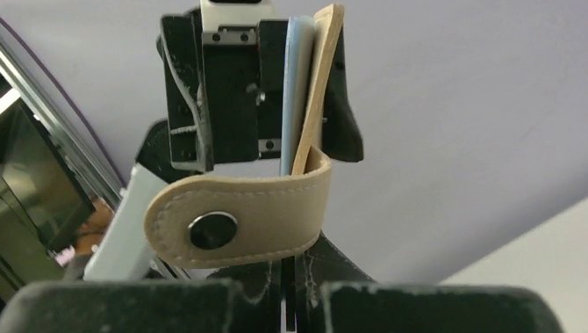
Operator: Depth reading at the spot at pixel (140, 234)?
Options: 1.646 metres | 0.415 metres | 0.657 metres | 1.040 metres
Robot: 0.415 metres
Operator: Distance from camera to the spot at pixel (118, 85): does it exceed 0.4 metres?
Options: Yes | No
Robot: Yes
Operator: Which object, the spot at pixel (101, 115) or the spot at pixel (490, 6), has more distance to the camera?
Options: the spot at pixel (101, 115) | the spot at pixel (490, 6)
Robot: the spot at pixel (101, 115)
